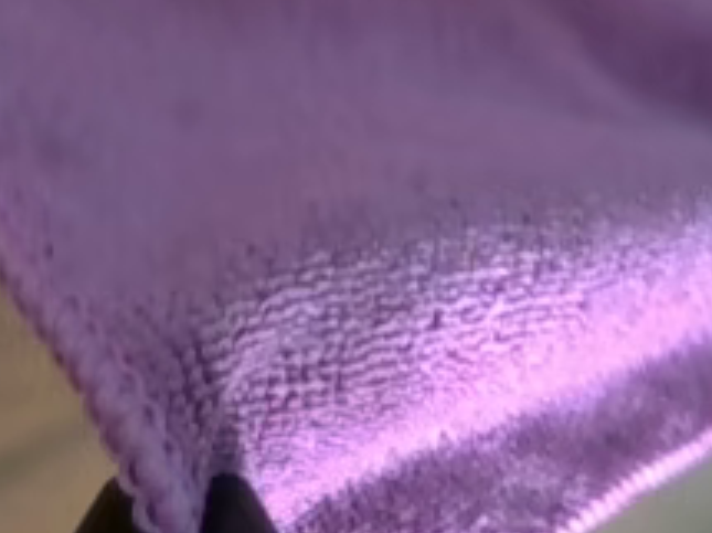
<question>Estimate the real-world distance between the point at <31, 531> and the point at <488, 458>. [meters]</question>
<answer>0.115</answer>
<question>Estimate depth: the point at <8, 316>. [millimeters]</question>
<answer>198</answer>
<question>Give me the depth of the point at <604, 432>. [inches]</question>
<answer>6.8</answer>
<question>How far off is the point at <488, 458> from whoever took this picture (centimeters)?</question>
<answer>15.2</answer>
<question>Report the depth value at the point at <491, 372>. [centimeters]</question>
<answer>14.8</answer>
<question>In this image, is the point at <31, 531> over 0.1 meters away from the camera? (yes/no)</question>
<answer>yes</answer>
